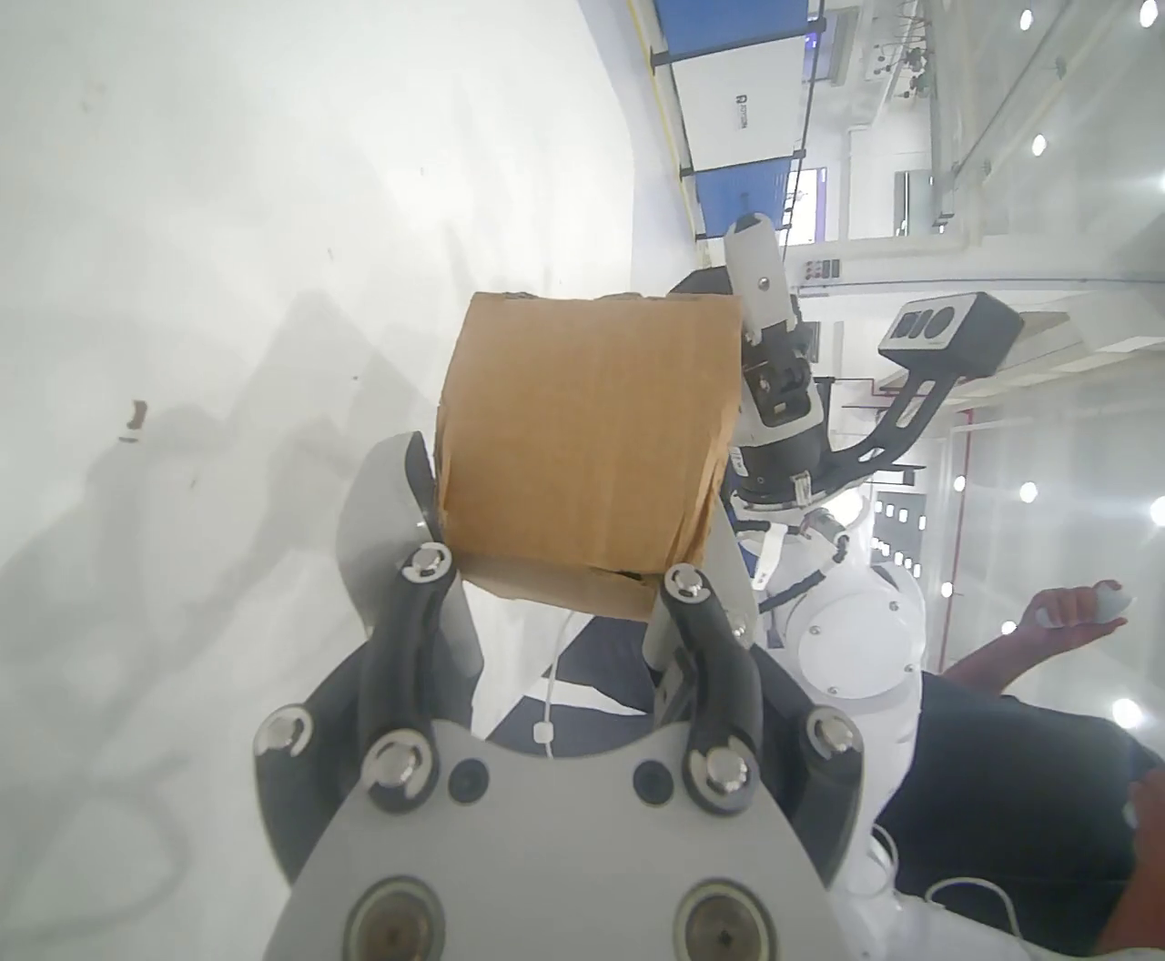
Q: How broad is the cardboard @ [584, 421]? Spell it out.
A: eight centimetres
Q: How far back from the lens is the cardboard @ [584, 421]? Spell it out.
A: eleven centimetres
